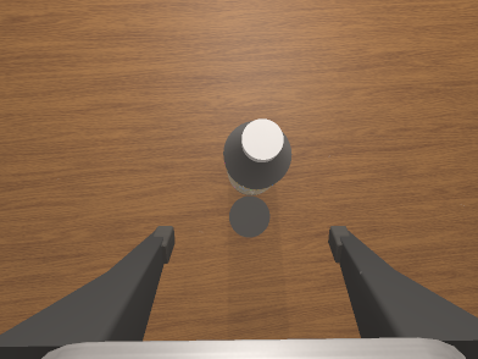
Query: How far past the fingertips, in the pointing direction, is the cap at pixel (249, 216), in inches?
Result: Around 8.3 in
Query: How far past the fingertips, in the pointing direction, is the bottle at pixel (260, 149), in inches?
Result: Around 3.5 in
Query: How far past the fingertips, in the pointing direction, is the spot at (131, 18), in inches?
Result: Around 14.4 in
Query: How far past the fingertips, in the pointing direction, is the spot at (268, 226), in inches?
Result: Around 8.7 in
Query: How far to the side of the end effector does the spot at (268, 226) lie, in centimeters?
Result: 2.1 cm right
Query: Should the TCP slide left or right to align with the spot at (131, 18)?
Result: Left
